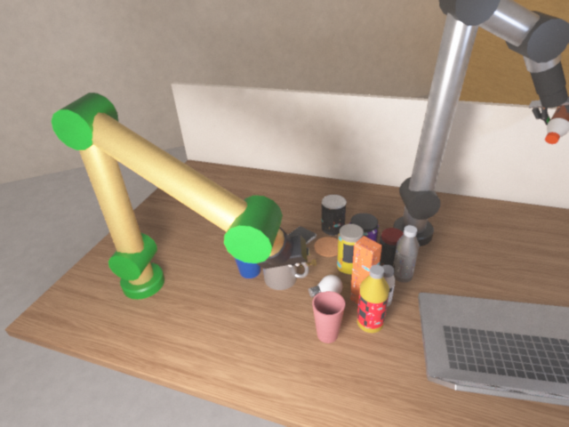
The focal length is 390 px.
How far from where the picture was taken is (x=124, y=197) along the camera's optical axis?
903mm

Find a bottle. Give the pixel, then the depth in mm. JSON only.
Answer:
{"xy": [372, 301], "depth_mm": 861}

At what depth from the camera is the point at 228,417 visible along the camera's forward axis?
1602 millimetres

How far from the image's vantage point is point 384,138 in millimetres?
1352

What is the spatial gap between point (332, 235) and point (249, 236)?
584mm

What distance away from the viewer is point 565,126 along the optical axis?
96.7 cm

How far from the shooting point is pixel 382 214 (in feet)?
4.253

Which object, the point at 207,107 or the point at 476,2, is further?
the point at 207,107

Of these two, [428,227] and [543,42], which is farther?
[428,227]

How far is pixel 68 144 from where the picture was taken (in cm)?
78.8

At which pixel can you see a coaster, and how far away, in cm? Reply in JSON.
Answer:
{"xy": [326, 246], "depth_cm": 117.5}

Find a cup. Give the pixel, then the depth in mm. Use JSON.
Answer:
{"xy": [328, 322], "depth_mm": 852}

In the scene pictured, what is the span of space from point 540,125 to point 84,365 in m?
2.076

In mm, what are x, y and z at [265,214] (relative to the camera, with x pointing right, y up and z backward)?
(-34, -2, -696)

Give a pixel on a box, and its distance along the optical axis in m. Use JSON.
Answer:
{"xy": [363, 263], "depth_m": 0.908}

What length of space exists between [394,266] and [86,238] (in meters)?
2.243

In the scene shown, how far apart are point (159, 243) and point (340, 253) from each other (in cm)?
57.5

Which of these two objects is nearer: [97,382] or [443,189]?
[443,189]

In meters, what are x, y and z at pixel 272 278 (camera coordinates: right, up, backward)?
(-0.032, -0.173, -1.031)

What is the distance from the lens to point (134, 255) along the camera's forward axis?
3.213 feet

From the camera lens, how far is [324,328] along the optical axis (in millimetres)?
872
